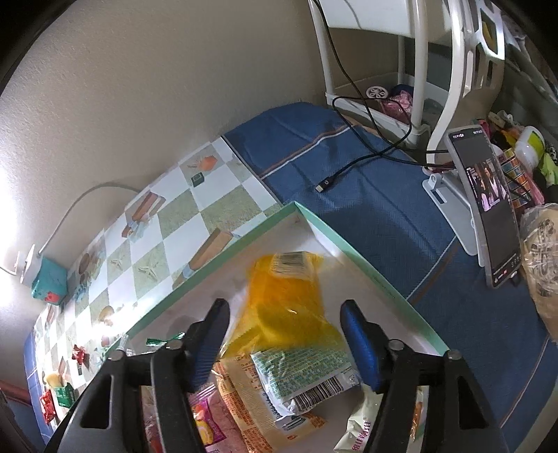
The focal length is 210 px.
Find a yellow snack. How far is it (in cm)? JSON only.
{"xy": [281, 315], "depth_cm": 13.1}
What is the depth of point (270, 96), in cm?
34.8
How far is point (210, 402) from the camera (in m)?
0.13
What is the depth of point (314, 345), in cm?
13.3
